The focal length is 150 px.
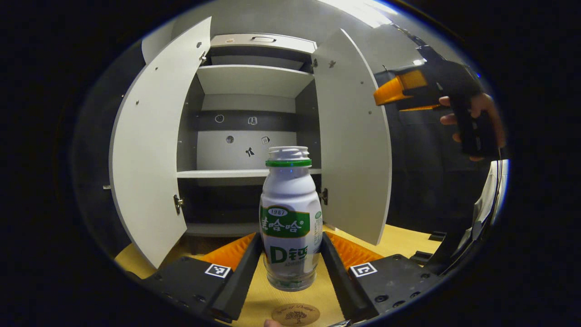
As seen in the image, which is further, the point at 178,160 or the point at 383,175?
the point at 178,160

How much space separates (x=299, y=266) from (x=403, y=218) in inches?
51.23

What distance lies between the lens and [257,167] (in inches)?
26.84

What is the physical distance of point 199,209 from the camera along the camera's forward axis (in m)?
0.508

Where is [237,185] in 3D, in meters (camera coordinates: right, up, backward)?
(-0.236, -0.099, -0.612)

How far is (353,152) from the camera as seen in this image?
333 millimetres

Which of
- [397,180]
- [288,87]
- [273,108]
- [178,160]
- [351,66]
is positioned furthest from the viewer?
[397,180]

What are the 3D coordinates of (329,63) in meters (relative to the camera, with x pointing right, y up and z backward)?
(0.140, 0.411, -0.375)

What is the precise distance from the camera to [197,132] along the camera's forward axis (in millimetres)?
573

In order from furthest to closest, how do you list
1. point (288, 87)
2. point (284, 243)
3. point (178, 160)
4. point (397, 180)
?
point (397, 180), point (288, 87), point (178, 160), point (284, 243)

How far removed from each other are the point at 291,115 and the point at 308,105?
0.168 meters

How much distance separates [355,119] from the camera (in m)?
0.317

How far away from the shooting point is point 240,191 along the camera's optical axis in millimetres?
616

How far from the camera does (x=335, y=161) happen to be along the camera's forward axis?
406 millimetres

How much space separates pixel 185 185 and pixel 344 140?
530 millimetres

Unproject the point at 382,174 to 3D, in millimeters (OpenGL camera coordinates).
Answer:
(189, -19, -252)

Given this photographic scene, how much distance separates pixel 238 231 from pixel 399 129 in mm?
1364

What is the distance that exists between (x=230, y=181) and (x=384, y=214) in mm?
589

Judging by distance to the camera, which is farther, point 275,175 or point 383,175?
point 383,175

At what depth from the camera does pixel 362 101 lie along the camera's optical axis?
11.17 inches

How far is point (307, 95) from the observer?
1.924 ft

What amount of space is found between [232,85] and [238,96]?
101 mm

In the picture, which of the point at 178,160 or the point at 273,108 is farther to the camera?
the point at 273,108
